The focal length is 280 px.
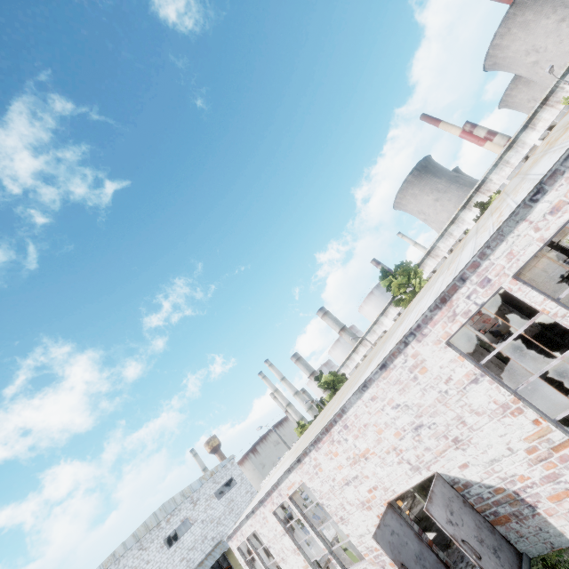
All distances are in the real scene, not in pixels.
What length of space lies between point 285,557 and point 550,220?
16.7m

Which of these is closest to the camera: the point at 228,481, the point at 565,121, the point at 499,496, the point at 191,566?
the point at 499,496

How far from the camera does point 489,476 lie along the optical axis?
6613 millimetres

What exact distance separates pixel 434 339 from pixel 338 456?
561cm

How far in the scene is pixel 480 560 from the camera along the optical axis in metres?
6.12

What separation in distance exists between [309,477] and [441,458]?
548 centimetres

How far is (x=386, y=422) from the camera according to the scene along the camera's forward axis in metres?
8.06

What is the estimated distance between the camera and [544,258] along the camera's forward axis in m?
29.9

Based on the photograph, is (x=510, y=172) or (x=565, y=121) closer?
(x=565, y=121)

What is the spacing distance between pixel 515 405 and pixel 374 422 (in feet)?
11.7

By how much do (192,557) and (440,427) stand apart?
35885 millimetres

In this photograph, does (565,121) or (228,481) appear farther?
(228,481)

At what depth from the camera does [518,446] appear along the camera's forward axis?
609 centimetres

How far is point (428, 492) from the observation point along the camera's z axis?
11.2 m

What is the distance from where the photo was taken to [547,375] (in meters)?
11.6

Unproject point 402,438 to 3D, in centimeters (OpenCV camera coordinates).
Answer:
(325, 426, 786)

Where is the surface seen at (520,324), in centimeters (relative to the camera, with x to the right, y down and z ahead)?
(1071, 179, 1291)

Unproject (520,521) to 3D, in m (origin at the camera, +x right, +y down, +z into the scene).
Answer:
(5.31, 5.33, 6.40)

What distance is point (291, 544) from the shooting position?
12664 mm

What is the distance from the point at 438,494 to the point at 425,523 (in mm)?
5989

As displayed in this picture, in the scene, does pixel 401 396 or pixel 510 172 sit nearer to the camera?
pixel 401 396

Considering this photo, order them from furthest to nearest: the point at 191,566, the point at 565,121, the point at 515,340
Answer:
the point at 191,566, the point at 515,340, the point at 565,121

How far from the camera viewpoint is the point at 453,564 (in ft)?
26.7
